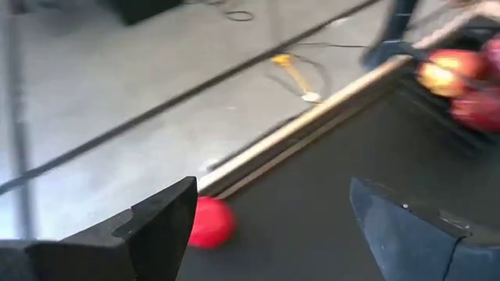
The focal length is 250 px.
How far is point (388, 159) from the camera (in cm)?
39.3
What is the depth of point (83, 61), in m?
2.041
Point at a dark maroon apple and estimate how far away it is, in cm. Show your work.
Location: (476, 105)
Edges: (475, 91), (475, 129)
Span in the image = 129 - 91 = 38 px
Real span ≈ 6.0 cm
Distance from the camera = focal length × real span / span in the image = 250 × 6.0 / 38 = 39.5 cm
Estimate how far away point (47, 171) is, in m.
1.548
